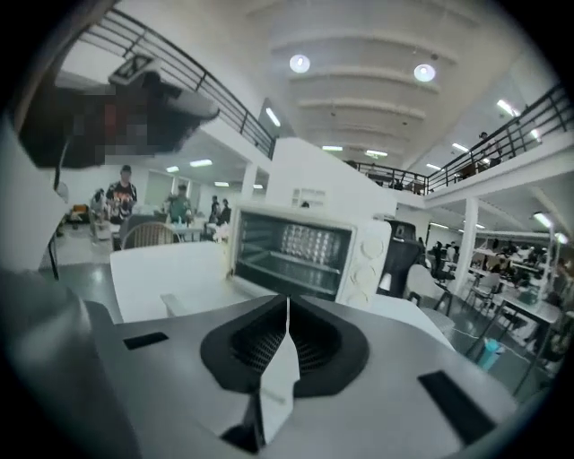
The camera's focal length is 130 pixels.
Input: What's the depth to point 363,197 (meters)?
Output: 3.447
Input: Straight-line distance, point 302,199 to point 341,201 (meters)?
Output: 1.086
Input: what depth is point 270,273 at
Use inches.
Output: 15.1
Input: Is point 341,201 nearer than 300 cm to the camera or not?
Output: no
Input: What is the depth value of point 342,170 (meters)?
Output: 3.542
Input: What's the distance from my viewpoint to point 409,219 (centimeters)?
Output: 398.4
